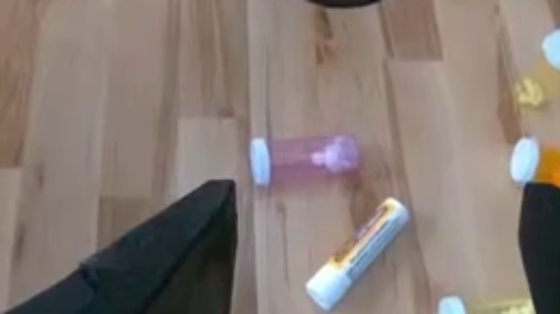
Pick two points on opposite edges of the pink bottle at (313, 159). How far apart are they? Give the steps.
Actual size: about 6.5 cm
Edge pixels: (249, 162), (357, 157)
Size in pixels = sqrt((357 - 249)^2 + (162 - 157)^2) = 108 px
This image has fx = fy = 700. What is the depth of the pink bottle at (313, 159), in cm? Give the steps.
Depth = focal length * actual size / size in pixels = 700 * 6.5 / 108 = 42.1 cm
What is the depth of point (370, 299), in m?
0.39
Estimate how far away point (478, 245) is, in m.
0.42
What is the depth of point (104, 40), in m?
0.45
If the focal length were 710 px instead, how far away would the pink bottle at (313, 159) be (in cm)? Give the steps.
Depth = focal length * actual size / size in pixels = 710 * 6.5 / 108 = 42.7 cm
